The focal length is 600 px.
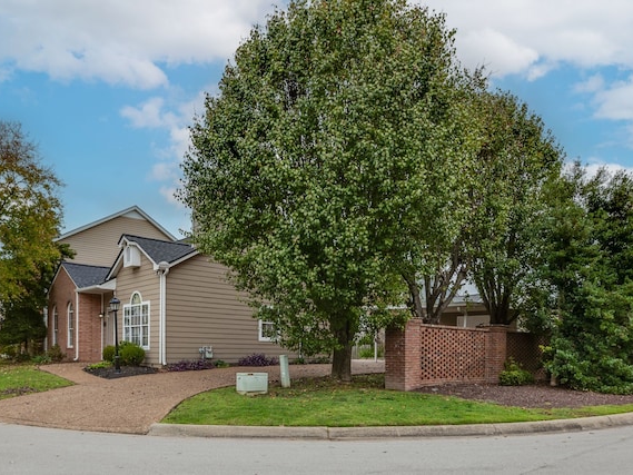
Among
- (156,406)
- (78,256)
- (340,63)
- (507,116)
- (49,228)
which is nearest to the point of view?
(156,406)

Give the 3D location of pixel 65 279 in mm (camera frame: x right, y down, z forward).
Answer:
(-10774, 1811, 25517)

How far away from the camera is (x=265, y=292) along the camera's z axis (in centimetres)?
1380

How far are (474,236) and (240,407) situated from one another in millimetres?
9307

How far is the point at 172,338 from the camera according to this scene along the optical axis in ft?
64.3

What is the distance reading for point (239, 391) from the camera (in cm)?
1286

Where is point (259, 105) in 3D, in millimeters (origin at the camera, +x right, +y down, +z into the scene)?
(-1335, -3113, 14080)

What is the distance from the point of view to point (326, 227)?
12.5 meters

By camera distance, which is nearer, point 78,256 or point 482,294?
point 482,294

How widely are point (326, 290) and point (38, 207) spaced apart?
54.9 feet

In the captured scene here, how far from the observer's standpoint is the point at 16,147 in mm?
24070

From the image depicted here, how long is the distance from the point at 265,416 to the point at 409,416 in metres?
2.46

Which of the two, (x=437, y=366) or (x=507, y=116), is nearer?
(x=437, y=366)

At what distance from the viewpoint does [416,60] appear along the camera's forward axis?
45.3 feet

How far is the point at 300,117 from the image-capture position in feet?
44.0

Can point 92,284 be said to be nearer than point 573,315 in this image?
No

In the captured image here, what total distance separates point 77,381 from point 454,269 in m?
11.1

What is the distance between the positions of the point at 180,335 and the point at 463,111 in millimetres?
11480

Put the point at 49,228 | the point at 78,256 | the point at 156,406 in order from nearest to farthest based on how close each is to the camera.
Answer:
the point at 156,406 → the point at 49,228 → the point at 78,256

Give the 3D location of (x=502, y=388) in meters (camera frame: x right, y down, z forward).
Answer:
(4.49, 3.66, 14.58)

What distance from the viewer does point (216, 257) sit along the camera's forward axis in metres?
14.3

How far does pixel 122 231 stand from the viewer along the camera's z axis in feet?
111

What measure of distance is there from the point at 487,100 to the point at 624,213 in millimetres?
5344
